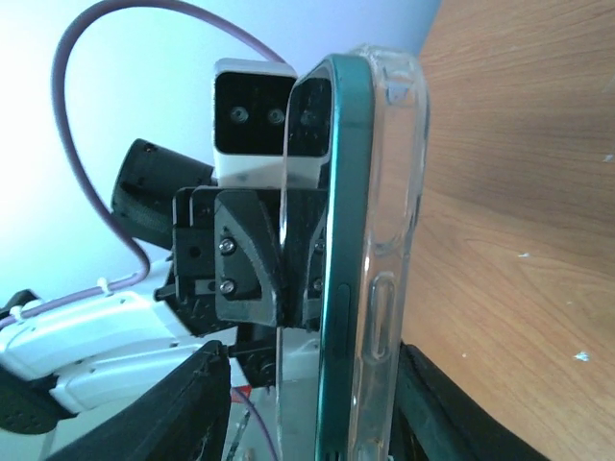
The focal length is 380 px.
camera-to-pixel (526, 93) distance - 32.7 centimeters
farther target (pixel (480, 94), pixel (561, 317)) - pixel (480, 94)
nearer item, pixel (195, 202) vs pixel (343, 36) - pixel (195, 202)
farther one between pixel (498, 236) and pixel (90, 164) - pixel (90, 164)
